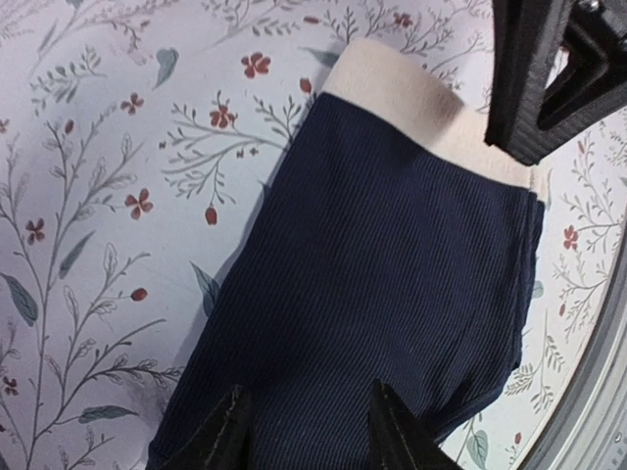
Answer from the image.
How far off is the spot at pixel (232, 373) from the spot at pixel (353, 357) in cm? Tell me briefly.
Close to 5.4 cm.
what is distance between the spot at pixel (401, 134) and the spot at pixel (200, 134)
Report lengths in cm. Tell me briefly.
Best guess: 10.0 cm.
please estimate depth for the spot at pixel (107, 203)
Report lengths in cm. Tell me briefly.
13.9 cm.
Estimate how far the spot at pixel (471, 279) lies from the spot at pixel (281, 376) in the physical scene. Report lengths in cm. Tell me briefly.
Straight line: 10.5 cm.
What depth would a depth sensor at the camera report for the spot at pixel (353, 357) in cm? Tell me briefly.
Approximately 14.3 cm.
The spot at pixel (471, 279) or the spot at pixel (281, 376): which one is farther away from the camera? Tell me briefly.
The spot at pixel (471, 279), I'd say.
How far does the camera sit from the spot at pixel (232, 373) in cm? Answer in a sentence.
I'd estimate 13.3 cm.
